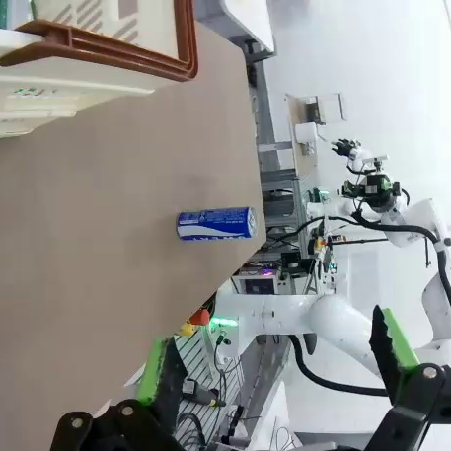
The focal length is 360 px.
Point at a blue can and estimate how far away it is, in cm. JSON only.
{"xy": [234, 222], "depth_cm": 57.6}
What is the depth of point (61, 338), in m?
0.35
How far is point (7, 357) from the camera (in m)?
0.28
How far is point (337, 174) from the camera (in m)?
4.16
